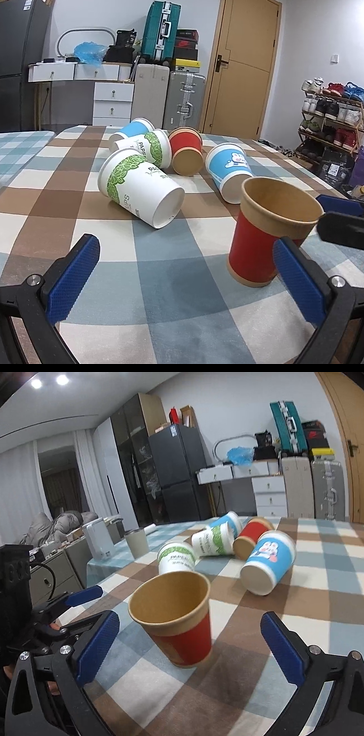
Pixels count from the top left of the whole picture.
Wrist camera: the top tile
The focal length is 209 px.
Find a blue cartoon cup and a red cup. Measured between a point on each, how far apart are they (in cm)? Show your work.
Blue cartoon cup: pixel (230, 171), depth ≈ 32.2 cm
Red cup: pixel (186, 155), depth ≈ 39.8 cm
Offset across the image ≈ 7.7 cm
Depth offset = 39.8 − 32.2 = 7.6 cm
Distance = √(offset across the image² + depth offset²) = √(7.7² + 7.6²) = 10.8 cm
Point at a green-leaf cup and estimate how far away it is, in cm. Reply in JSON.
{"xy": [140, 190], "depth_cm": 23.2}
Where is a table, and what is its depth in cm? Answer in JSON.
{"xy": [157, 301], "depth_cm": 15.7}
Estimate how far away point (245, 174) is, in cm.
31.5
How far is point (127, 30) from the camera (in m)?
1.772
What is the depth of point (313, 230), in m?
0.295
